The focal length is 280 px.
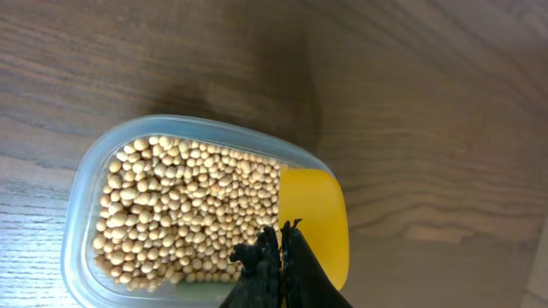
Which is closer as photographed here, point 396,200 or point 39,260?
point 39,260

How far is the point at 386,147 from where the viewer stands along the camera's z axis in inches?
11.63

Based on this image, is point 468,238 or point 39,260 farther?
point 468,238

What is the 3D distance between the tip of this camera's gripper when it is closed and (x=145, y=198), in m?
0.100

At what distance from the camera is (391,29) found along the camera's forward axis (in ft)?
0.913

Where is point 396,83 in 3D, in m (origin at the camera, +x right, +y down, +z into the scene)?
(0.130, -0.072, 0.288)

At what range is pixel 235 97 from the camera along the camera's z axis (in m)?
0.231

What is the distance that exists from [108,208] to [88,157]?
3.4 cm

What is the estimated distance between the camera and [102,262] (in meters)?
0.157

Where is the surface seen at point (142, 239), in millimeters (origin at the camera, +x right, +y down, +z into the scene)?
(-77, 52, 166)

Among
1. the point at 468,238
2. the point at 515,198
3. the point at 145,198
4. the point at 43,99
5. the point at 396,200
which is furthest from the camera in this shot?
the point at 515,198

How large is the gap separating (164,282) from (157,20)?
7.20 inches

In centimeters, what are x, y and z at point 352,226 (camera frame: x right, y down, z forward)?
(8.5, 7.8, 29.2)

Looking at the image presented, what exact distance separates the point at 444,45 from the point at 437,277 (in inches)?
11.20

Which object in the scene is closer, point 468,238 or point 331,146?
point 331,146

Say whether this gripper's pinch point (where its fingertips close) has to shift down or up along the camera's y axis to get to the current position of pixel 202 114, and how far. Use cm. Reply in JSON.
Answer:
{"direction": "up", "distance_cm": 6.6}

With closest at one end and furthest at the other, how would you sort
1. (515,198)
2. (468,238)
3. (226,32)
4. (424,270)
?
(226,32)
(424,270)
(468,238)
(515,198)

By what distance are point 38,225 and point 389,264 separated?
33.5 cm

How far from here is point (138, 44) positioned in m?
0.201

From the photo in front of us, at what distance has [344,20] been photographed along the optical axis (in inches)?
10.15

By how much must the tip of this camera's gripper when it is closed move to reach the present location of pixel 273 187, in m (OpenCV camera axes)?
(0.002, -0.008, 0.119)

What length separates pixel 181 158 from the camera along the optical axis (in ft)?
0.587

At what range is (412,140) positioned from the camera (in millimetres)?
307

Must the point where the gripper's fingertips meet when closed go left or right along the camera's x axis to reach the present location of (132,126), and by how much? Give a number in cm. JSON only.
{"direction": "left", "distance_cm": 7.2}

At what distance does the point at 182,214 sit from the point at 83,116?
0.100 m

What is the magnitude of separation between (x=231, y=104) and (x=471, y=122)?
0.297 metres

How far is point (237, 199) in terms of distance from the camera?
0.209 m
